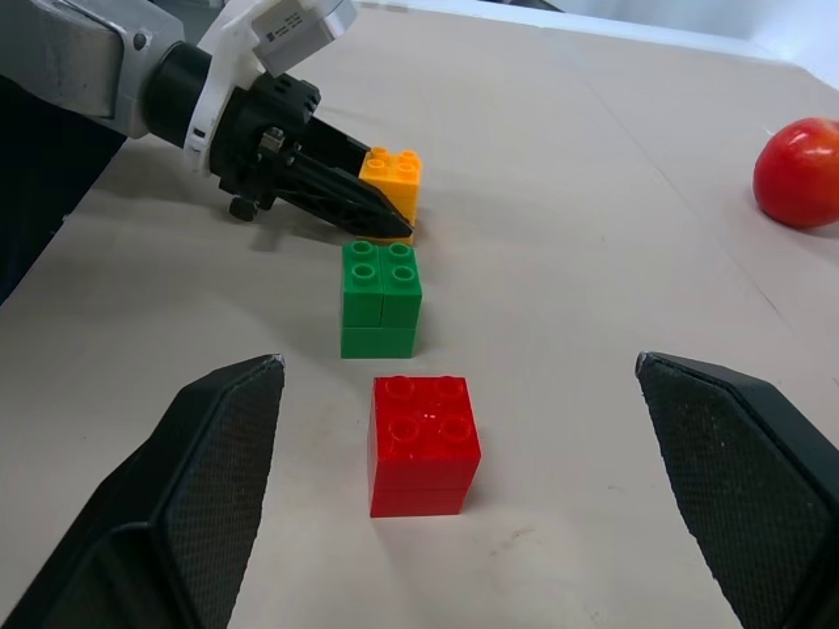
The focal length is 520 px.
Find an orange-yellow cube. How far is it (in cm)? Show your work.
Location: (392, 177)
Edge pixels: (366, 183), (418, 188)
Apparent size = √((418 − 366)² + (188 − 183)²) = 52 px
Physical size ≈ 2.7 cm
Depth = focal length × physical size / apparent size = 520 × 2.7 / 52 = 27.0 cm
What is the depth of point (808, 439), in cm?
6.7
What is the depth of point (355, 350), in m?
0.222
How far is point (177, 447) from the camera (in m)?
0.065
